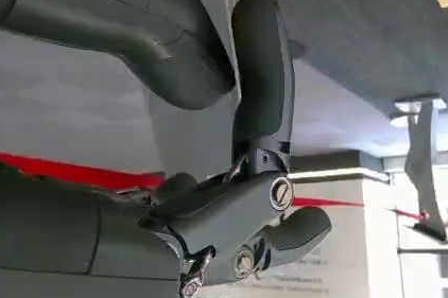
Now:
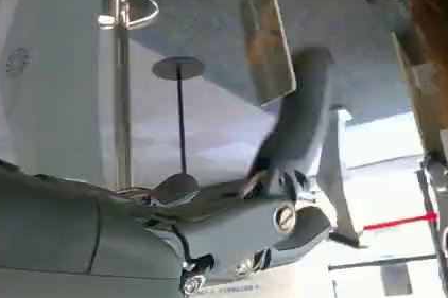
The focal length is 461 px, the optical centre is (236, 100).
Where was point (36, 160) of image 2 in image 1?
[180, 156]
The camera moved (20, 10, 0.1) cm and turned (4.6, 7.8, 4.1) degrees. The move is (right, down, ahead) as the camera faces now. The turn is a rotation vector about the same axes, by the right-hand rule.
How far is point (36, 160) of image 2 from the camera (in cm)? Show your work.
Match in image 1: (180, 156)
Lens distortion: small
Corrected for the turn = (180, 156) rotated by (-4.6, -7.8, -4.1) degrees = (119, 202)
Parallax in x = 119 - 36 = 83 px
Pixels from centre = 119 - 236 = -117 px
Depth = (focal length · move right - pixels from centre · move ahead) / parallax = (461 · 20 - (-117) · 0.1) / 83 = (9220 - (-11.7)) / 83 = 9231.7 / 83 = 111.2 cm
